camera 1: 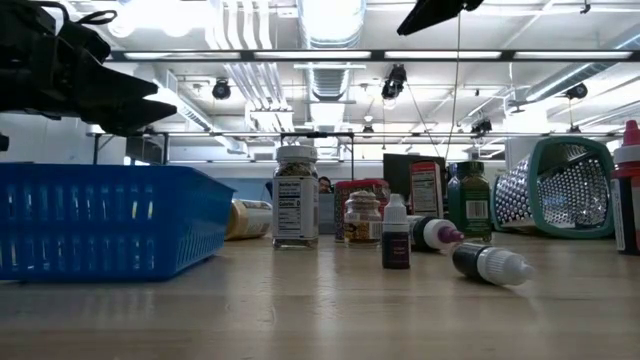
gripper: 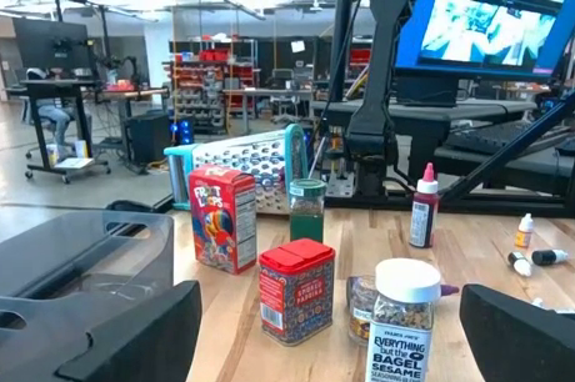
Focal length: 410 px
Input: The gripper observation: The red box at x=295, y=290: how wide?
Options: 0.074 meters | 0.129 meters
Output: 0.074 meters
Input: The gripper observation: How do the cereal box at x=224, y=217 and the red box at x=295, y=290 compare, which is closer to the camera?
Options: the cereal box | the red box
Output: the red box
